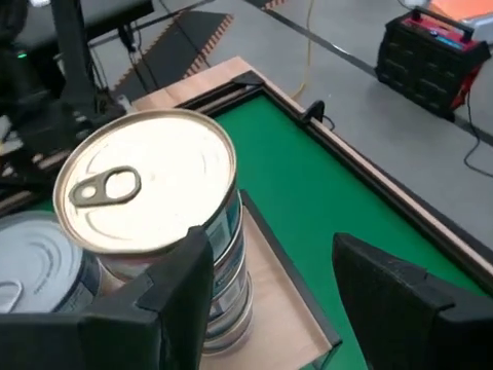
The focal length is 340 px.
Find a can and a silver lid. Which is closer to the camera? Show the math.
Can: pixel (17, 270), depth ≈ 19.7 cm
Silver lid: pixel (148, 175), depth ≈ 16.1 cm
Compare the depths: 16.1 < 19.7
Closer: silver lid
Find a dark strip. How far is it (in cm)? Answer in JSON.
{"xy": [330, 333], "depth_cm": 31.0}
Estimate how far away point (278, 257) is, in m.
0.36
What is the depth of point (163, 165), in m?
0.16
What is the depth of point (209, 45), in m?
2.69
